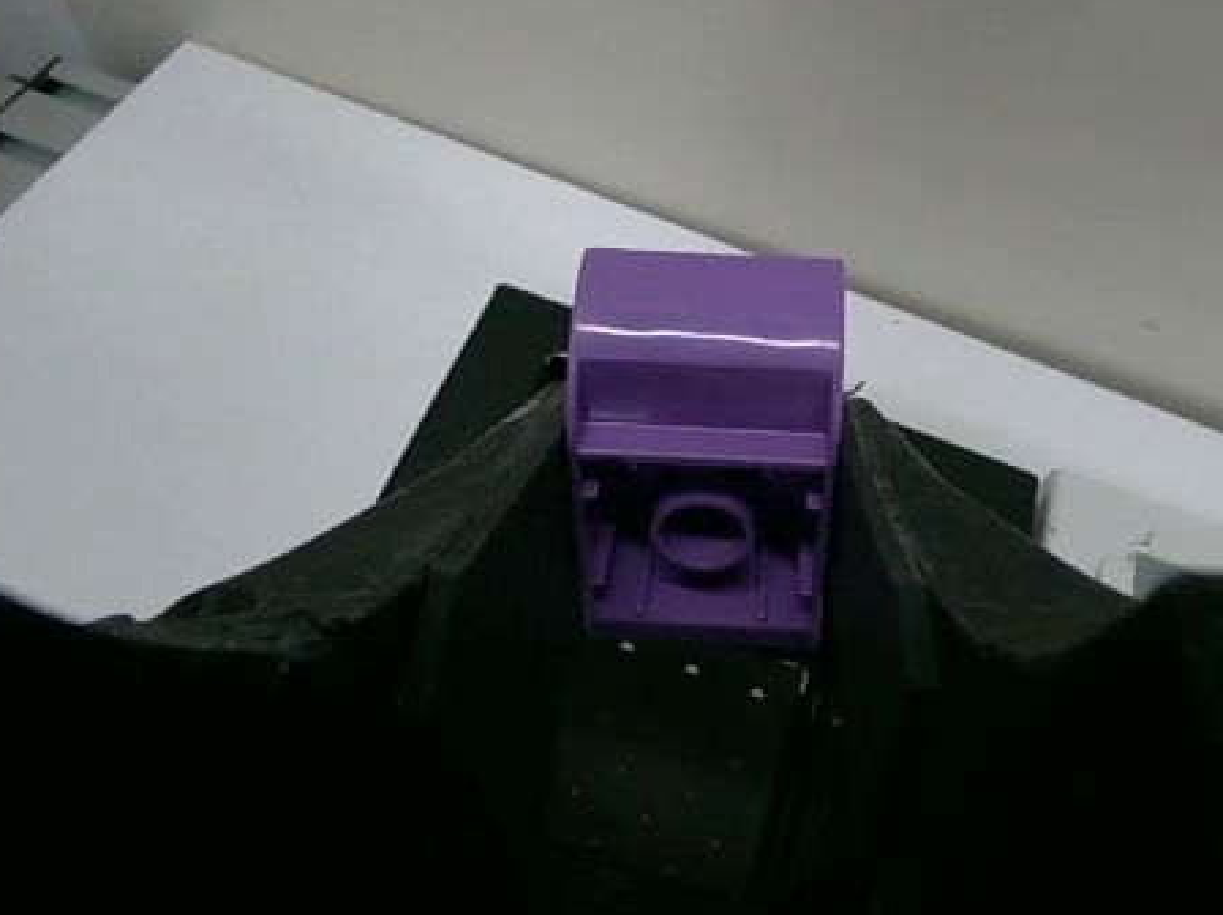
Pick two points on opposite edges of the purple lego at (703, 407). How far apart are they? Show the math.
Actual size ≈ 4.9 cm
Edges: (691, 635), (712, 257)
Apparent size = √((712 - 691)² + (635 - 257)²) = 379 px
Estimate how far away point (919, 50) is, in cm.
30.1
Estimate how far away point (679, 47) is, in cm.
32.7
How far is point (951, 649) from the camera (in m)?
0.064
